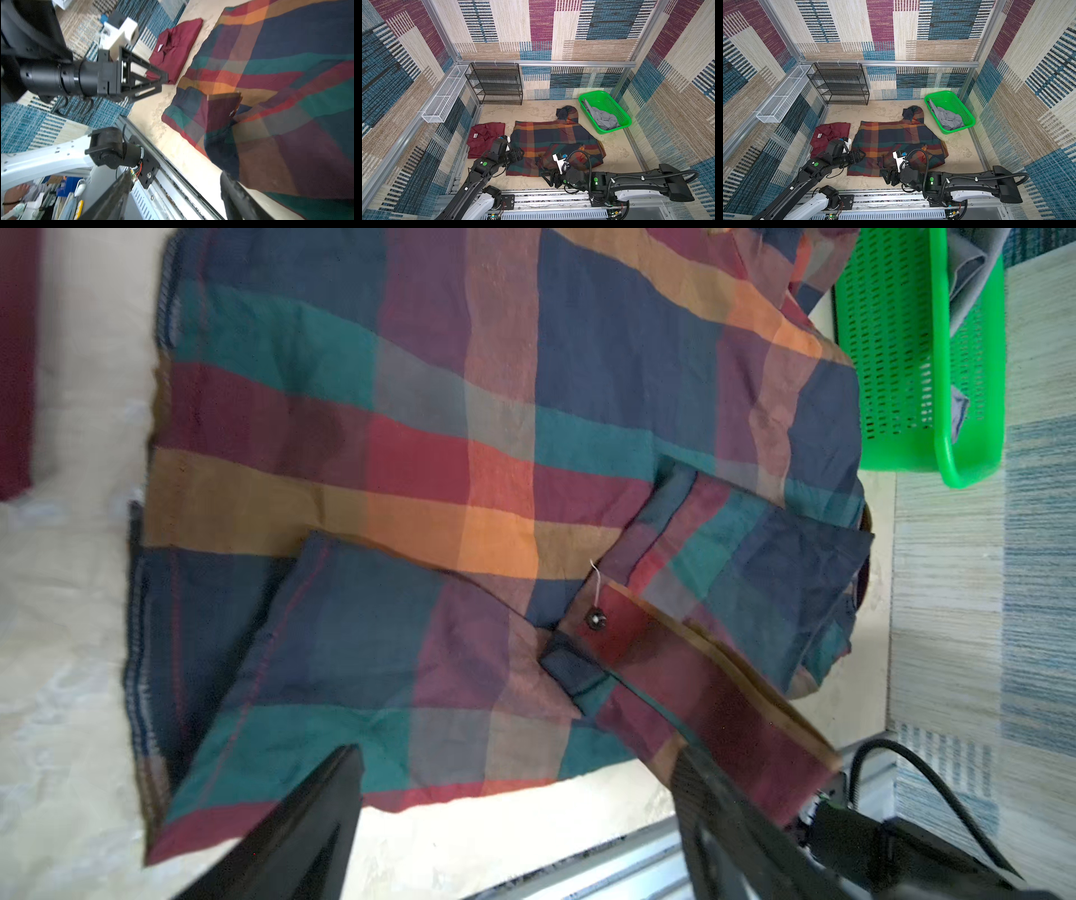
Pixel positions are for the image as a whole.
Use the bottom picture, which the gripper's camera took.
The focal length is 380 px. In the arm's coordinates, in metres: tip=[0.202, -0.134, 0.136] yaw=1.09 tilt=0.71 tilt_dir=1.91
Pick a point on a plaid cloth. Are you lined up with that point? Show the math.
Plaid cloth: pixel (455, 455)
Where the gripper would land if lowered vertically: (399, 667)
Error right in the picture ~ 0.027 m
Error up in the picture ~ 0.103 m
Picture right, in the arm's axes = (cos(yaw), sin(yaw)) = (cos(1.09), sin(1.09)) = (0.462, 0.887)
Picture up, in the arm's axes = (-sin(yaw), cos(yaw)) = (-0.887, 0.462)
Move = error right * picture right + error up * picture up = 0.027 * (0.462, 0.887) + 0.103 * (-0.887, 0.462) = (-0.079, 0.072) m
New position = tip + move = (0.202, -0.134) + (-0.079, 0.072) = (0.123, -0.062) m
Length of the move = sqrt((-0.079)**2 + 0.072**2) = 0.107 m
Lined up (within 0.02 m)? 0.107 >= 0.02, so no
